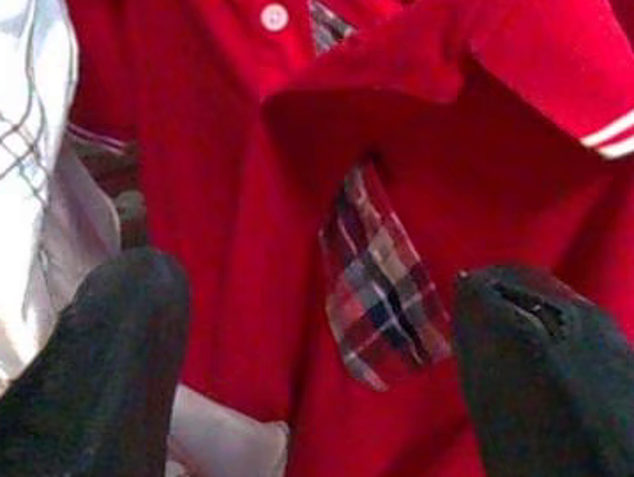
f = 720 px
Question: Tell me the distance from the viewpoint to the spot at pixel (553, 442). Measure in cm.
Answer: 7.3 centimetres

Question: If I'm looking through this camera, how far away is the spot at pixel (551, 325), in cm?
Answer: 8.0 centimetres

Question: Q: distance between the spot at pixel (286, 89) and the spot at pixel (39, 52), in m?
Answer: 0.118 metres

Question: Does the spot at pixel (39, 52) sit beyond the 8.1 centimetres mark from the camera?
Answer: yep

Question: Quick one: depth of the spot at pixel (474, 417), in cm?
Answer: 9.7 centimetres

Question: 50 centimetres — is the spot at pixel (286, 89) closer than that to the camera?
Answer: yep

